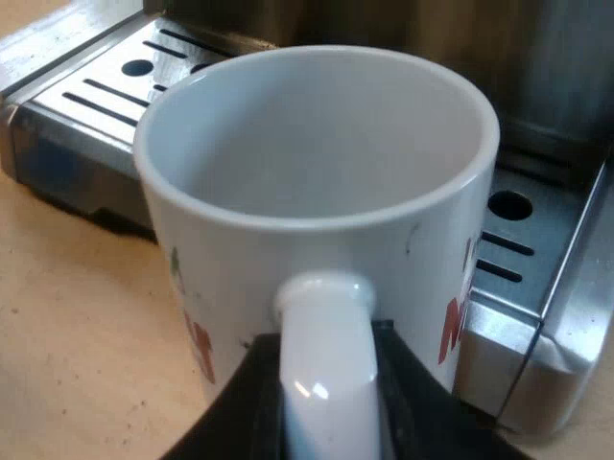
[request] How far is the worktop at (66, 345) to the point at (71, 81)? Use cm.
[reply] 14.2 cm
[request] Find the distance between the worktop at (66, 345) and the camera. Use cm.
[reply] 28.6 cm
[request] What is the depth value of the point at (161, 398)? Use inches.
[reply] 10.6 in
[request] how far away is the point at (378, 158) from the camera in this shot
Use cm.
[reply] 18.1 cm
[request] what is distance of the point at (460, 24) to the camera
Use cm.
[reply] 27.8 cm
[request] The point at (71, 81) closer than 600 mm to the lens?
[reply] yes
